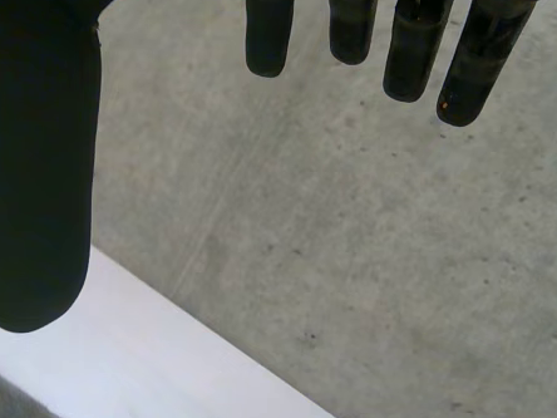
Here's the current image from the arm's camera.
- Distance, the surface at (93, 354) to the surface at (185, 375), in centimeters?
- 11.0 cm
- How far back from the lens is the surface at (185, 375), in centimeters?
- 57.0 cm
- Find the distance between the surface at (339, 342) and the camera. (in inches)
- 26.3 in
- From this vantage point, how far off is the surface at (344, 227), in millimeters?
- 664 mm
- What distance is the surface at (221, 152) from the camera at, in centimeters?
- 71.2 cm
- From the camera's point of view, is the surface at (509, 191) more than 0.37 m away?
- yes
